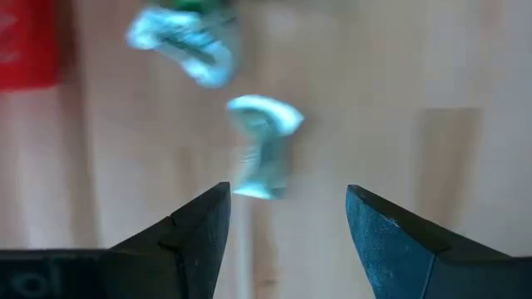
* **the small red basket near (28, 32) axial distance ahead of gripper:** 0.043 m
* **L/R offset from the gripper to the small red basket near (28, 32):** left 0.125 m
